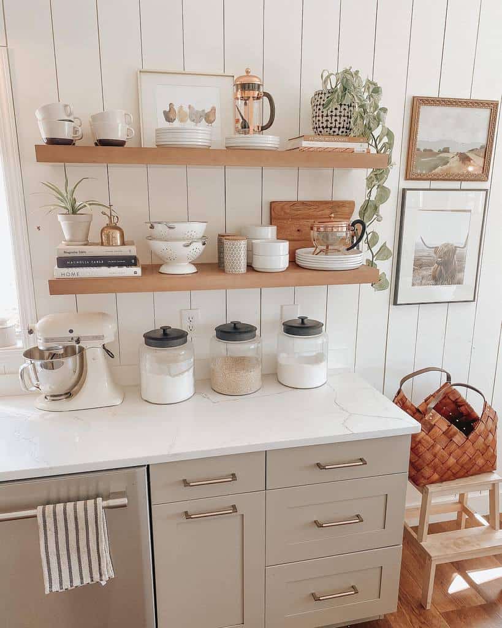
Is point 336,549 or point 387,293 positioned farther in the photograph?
point 387,293

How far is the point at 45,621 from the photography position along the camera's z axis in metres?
1.50

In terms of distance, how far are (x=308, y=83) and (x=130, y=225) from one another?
87 cm

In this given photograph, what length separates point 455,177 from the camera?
6.80ft

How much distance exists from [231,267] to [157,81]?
710 mm

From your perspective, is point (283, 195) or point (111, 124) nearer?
point (111, 124)

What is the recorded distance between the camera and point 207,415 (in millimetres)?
1714

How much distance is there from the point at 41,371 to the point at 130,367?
0.37m

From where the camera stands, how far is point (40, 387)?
1718mm

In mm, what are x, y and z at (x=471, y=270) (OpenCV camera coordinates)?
(997, -199, 2203)

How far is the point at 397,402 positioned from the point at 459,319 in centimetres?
55

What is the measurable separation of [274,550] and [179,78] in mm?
1679

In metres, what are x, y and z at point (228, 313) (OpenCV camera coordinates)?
(-0.09, 0.00, 2.02)

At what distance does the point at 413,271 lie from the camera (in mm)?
2133

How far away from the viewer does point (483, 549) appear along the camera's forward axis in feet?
6.48

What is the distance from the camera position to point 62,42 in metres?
1.67

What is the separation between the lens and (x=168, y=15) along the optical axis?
5.62 feet

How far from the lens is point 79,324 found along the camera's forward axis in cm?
170

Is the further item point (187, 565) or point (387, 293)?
point (387, 293)

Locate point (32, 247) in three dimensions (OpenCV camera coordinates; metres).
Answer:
(-0.81, -0.25, 1.79)

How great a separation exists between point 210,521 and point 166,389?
19.0 inches
